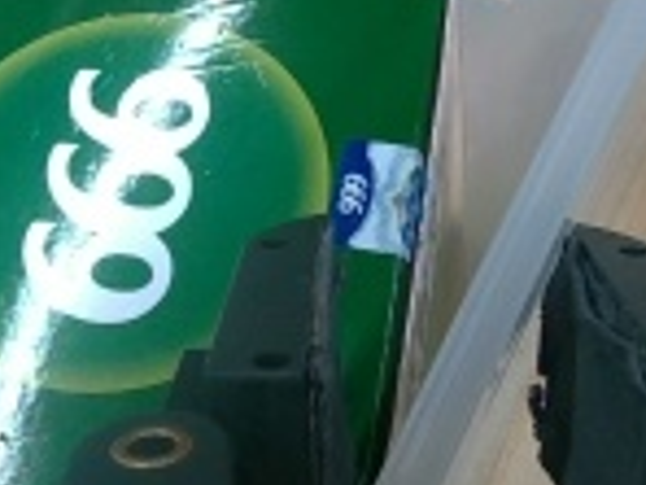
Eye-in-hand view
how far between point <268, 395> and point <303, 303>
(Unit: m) 0.013
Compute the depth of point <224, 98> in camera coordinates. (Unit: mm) 125
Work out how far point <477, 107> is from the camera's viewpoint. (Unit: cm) 21.1
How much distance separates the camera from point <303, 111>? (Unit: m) 0.121
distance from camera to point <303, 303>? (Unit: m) 0.090
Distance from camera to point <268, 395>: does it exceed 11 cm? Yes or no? no
